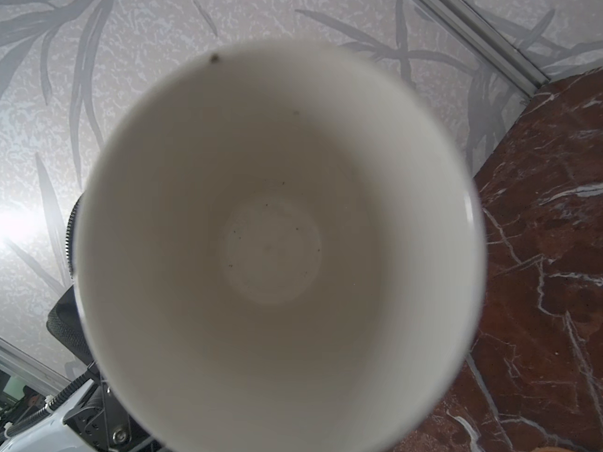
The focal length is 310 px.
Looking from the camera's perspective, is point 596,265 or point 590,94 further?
point 590,94

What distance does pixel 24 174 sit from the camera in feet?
1.864

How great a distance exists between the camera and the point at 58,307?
21.2cm

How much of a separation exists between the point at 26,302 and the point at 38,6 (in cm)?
54.4

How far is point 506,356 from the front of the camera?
361 mm

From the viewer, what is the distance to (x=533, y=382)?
1.061 feet

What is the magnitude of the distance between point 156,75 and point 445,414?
26.62 inches

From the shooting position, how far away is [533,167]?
0.503 m

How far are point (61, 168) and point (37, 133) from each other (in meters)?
0.073

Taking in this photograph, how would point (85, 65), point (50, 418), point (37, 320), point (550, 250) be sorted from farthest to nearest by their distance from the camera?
point (37, 320) > point (85, 65) > point (550, 250) > point (50, 418)

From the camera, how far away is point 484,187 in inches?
22.43

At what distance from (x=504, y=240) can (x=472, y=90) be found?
12.96 inches

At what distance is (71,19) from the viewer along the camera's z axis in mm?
545

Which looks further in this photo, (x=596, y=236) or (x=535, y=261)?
(x=535, y=261)

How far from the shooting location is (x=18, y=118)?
55.3 centimetres

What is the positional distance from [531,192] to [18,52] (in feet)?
2.891

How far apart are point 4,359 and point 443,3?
1.077 meters

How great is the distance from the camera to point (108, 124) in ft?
1.899

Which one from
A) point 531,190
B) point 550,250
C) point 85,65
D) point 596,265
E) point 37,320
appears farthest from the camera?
point 37,320

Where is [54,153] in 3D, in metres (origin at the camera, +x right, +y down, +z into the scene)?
(-0.489, -0.134, 0.571)

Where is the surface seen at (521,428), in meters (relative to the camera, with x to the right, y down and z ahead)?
(0.200, 0.175, 0.307)

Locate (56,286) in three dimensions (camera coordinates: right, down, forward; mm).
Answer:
(-524, 119, 607)
